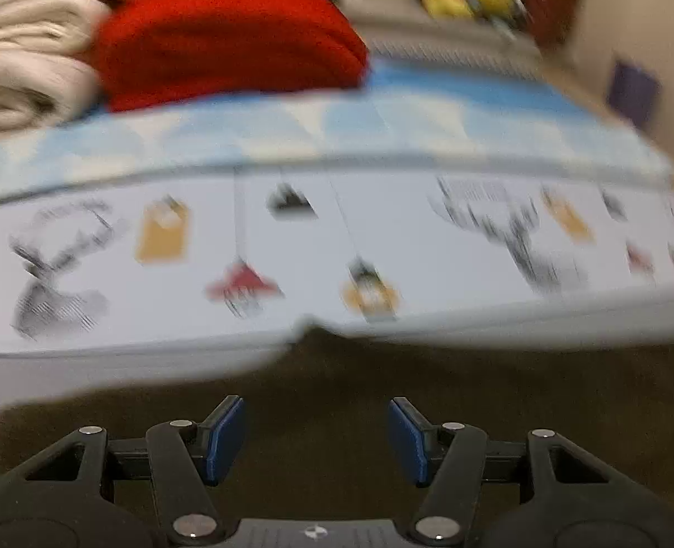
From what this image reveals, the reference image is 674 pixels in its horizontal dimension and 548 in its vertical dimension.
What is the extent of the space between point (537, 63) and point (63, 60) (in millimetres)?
1527

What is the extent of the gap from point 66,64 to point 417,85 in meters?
0.814

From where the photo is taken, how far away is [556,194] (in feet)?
2.134

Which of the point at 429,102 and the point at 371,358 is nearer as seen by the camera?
the point at 371,358

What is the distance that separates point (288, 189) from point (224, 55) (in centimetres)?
37.8

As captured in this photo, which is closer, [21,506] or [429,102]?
[21,506]

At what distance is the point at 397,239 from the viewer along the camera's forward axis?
513 millimetres

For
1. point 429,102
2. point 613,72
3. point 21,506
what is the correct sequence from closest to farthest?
1. point 21,506
2. point 429,102
3. point 613,72

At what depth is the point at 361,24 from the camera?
3.858ft

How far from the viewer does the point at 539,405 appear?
0.335 metres

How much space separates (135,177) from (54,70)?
0.369m

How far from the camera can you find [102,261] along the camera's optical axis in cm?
44.1

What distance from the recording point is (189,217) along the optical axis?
1.675ft

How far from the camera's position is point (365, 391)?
0.329m

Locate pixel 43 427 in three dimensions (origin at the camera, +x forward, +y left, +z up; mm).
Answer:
(240, 225, -114)

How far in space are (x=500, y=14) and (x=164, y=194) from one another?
1.420 m

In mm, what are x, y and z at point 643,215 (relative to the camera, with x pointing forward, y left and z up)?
(656, -615, 129)

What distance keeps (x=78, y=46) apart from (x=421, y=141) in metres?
0.730

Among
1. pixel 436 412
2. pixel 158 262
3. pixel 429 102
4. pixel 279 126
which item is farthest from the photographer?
pixel 429 102

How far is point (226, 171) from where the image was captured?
59.7 cm

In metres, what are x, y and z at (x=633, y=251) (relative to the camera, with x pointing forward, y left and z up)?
(0.563, -0.499, 0.047)

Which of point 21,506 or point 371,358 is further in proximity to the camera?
point 371,358

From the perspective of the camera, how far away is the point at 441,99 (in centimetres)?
88.2
